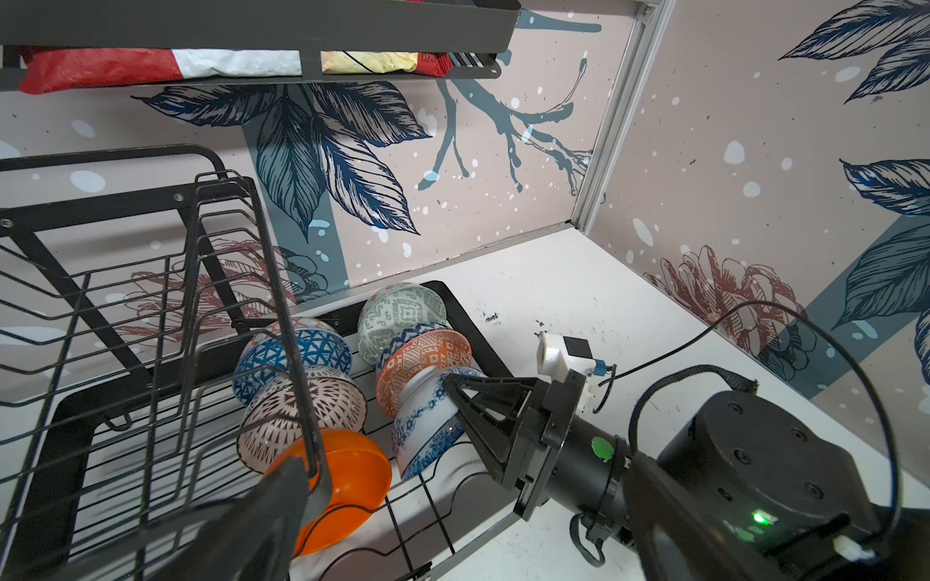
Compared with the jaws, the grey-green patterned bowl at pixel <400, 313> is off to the left.
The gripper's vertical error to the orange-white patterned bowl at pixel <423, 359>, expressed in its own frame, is 133 millimetres down.
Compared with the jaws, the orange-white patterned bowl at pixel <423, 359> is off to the left.
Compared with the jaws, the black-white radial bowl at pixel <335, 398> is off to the left.
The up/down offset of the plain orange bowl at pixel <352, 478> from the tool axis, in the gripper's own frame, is 194 millimetres down.
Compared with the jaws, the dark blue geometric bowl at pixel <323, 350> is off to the left.
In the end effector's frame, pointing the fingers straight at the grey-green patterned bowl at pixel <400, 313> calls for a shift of 76 millimetres left and 132 millimetres down.
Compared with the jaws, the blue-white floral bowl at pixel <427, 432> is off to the left.
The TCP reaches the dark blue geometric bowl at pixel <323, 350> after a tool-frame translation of 145 millimetres left, 126 millimetres down and 220 millimetres forward.
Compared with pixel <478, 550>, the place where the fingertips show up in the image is higher.
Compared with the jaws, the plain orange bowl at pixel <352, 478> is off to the left.
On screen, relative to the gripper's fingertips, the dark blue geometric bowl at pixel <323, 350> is higher.
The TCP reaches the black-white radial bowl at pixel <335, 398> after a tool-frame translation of 122 millimetres left, 150 millimetres down and 179 millimetres forward.
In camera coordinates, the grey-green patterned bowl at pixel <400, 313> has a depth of 418 millimetres.
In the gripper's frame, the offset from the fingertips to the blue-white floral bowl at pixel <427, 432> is 26 millimetres left, 130 millimetres down and 124 millimetres forward.
